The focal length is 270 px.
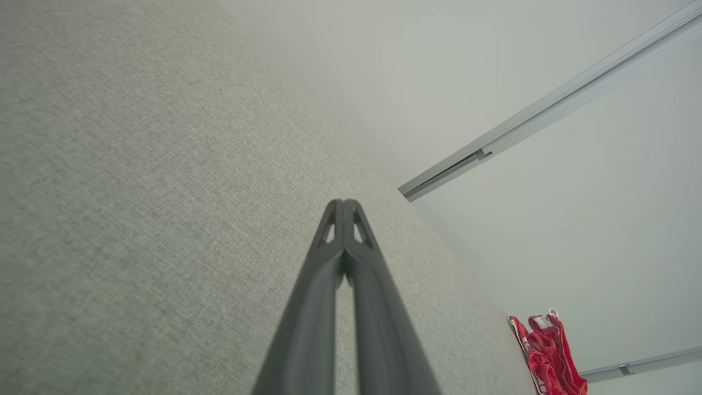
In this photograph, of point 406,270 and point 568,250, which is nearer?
point 406,270

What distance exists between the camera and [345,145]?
15.37 inches

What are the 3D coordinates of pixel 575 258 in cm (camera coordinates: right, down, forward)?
(68.5, 20.8, 80.3)

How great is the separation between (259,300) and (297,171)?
129mm

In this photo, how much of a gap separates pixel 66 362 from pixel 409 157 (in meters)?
0.718

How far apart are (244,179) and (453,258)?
15.68 inches

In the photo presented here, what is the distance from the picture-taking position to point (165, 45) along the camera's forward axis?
0.752 feet

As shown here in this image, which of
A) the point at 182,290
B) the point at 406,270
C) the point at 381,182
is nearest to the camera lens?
the point at 182,290

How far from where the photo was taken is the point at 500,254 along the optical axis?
85.0 cm

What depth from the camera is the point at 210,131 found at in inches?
8.33

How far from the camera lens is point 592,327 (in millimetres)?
926

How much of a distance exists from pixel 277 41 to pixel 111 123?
1.951ft

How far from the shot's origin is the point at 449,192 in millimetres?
780

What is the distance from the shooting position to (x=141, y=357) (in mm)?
117

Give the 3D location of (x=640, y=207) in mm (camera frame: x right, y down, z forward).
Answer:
(769, 46, 683)

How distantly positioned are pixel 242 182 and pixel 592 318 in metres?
1.243

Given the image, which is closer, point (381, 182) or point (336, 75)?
point (381, 182)

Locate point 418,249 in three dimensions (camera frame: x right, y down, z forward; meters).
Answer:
(0.093, 0.082, 0.370)

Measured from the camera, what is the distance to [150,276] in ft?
0.441

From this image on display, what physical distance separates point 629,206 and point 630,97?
299mm

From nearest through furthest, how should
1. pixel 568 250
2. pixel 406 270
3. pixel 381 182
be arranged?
pixel 406 270, pixel 381 182, pixel 568 250

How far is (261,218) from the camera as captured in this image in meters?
0.203
